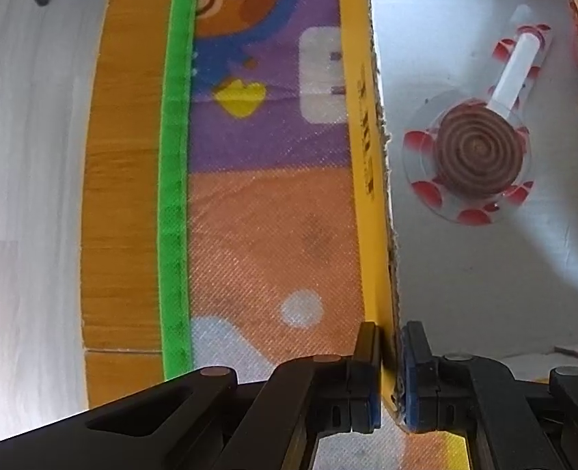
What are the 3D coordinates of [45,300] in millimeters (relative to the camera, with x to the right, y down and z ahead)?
(-384, 103, 732)

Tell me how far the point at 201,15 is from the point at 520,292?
0.195 metres

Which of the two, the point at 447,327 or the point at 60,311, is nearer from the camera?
the point at 447,327

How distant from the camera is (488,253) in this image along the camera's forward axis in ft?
0.675

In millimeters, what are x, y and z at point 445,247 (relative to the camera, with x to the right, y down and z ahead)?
(65, 6, 207)

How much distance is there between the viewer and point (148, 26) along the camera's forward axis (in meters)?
0.231

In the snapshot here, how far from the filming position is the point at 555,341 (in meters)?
0.200

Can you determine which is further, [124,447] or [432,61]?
[432,61]

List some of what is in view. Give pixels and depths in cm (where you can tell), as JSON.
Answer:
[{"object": "wooden counter", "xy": [126, 116], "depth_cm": 22.5}, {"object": "yellow cardboard box", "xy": [368, 143]}, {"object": "cartoon play mat", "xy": [262, 48], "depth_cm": 22.4}, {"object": "wrapped spiral lollipop", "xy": [477, 150], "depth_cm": 19.9}]

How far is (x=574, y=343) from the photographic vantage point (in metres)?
0.199

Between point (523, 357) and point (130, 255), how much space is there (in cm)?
17.3

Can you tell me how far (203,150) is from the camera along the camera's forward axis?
0.219 metres

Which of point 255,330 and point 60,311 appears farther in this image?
point 60,311

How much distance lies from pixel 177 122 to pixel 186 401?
0.161m

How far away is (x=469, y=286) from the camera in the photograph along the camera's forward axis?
20.5cm

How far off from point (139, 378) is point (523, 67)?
22.0 centimetres

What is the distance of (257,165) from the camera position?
0.712ft

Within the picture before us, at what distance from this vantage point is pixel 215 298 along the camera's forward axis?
0.211 meters
